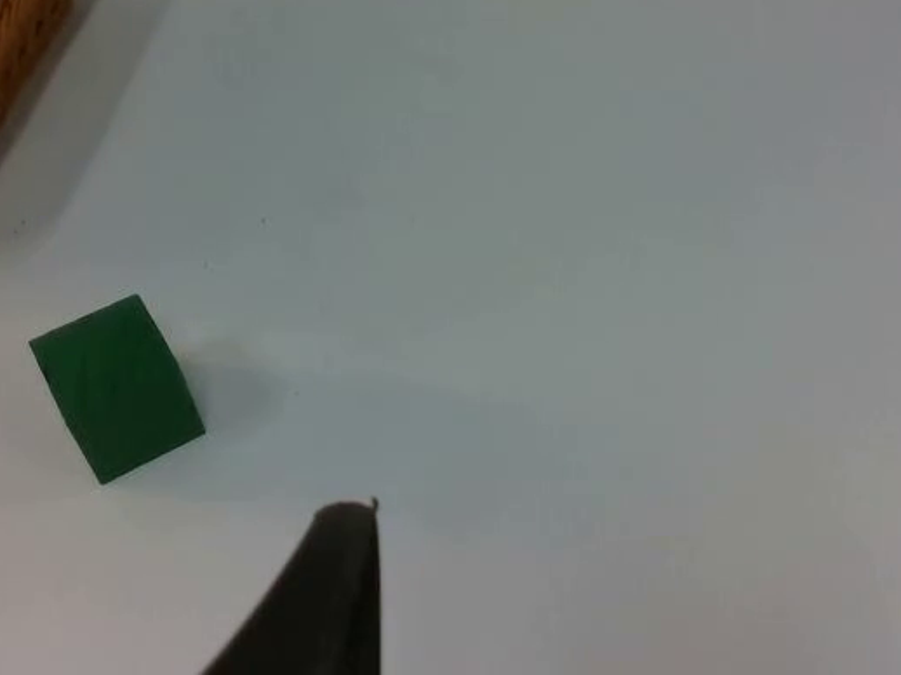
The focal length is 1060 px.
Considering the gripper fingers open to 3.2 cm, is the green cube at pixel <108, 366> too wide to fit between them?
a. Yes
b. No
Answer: a. Yes
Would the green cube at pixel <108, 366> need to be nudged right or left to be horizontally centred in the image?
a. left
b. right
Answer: b. right
